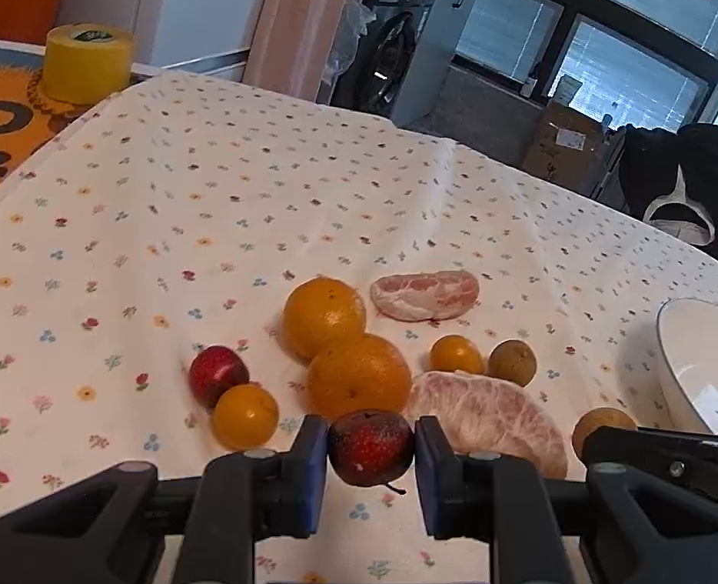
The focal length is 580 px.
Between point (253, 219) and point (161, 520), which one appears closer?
point (161, 520)

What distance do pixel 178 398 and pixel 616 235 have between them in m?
0.472

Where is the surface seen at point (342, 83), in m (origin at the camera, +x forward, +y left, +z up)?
(1.636, 0.052, 0.622)

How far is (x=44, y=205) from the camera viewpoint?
287mm

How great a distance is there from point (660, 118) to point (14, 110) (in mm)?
2871

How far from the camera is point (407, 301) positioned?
0.311m

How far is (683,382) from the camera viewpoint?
13.49 inches

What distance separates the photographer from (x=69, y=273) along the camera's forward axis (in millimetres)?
256

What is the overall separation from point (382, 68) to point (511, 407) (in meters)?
1.812

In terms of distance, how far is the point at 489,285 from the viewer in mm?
371

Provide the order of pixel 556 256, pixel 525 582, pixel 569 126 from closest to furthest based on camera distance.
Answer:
pixel 525 582, pixel 556 256, pixel 569 126

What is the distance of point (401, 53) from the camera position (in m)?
1.956

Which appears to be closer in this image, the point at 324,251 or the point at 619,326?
the point at 324,251

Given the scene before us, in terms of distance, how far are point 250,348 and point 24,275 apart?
0.119 m

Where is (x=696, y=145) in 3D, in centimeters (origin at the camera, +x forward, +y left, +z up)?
(114.5, -78.9, 34.5)

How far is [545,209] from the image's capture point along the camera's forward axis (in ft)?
1.725

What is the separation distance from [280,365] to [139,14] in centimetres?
84.1

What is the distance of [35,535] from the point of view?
65mm

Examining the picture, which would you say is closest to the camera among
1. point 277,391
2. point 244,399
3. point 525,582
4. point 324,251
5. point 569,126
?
point 525,582

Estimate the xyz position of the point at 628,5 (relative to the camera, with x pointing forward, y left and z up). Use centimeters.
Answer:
(230.5, -129.5, 139.1)

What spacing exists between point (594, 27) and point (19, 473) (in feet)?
9.651

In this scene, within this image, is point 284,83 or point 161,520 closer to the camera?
point 161,520

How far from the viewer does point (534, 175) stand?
249.1 centimetres
